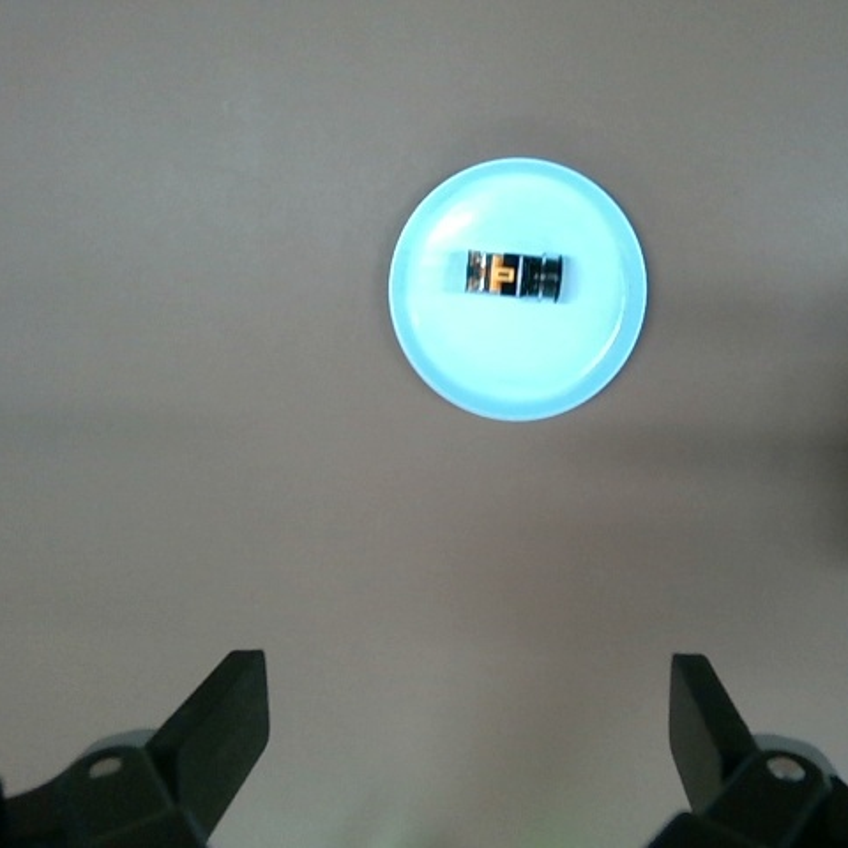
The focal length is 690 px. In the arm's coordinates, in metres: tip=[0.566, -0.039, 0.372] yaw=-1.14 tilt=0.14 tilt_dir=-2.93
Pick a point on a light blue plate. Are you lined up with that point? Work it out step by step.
Light blue plate: at (504, 357)
Where the gripper would land: (513, 403)
Offset right in the image ~ -0.006 m
Offset up in the image ~ 0.035 m
Image right, in the arm's axes = (cos(yaw), sin(yaw)) = (cos(-1.14), sin(-1.14)) = (0.418, -0.909)
Image up, in the arm's axes = (-sin(yaw), cos(yaw)) = (0.909, 0.418)
Move = offset right * image right + offset up * image up = -0.006 * (0.418, -0.909) + 0.035 * (0.909, 0.418) = (0.029, 0.020) m
Target = tip + move = (0.566, -0.039) + (0.029, 0.020) = (0.595, -0.019) m
Distance to move = sqrt(0.029**2 + 0.020**2) = 0.035 m
Lined up (within 0.02 m)? 0.035 >= 0.02, so no
